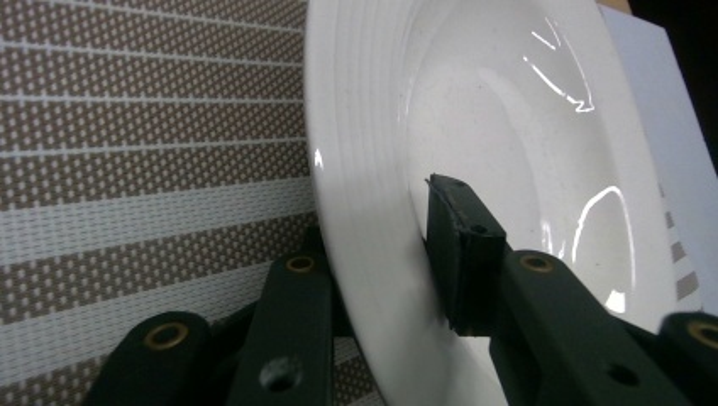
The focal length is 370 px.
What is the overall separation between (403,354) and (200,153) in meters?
0.07

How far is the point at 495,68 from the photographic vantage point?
0.519 feet

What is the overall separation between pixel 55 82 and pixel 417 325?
0.10m

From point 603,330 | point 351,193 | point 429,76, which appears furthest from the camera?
point 429,76

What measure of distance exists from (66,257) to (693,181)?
0.43m

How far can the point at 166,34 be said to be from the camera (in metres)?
0.10

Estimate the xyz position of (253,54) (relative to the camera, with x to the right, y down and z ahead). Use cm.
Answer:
(-3.3, -4.6, 11.5)

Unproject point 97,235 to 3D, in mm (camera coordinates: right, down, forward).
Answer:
(-59, 8, 82)

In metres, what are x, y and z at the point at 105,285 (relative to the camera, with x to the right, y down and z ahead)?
(-0.056, 0.019, 0.081)

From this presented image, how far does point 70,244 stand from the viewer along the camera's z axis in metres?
0.08

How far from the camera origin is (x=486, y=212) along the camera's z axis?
81mm

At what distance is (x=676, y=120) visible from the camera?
1.089 ft

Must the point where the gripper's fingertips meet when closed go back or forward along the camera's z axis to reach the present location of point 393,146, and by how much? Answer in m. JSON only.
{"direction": "back", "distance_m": 0.029}

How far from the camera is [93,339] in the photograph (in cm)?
7.8

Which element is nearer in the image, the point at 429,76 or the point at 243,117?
the point at 243,117

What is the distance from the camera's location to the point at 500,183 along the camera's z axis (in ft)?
0.51

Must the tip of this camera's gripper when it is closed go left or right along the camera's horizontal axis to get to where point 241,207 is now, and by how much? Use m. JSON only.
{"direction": "left", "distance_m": 0.043}

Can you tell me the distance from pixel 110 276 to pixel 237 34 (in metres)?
0.08

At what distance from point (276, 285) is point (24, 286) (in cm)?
5.4

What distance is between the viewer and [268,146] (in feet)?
0.36

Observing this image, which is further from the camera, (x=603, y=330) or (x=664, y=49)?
(x=664, y=49)

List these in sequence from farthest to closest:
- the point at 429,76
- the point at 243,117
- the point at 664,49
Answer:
the point at 664,49 > the point at 429,76 > the point at 243,117

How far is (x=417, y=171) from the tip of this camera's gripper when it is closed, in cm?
2.1

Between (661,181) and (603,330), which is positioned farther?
(661,181)

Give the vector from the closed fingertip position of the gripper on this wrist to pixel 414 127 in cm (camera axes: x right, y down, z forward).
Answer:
(0.9, -3.2, 1.2)

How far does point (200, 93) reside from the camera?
10.3cm
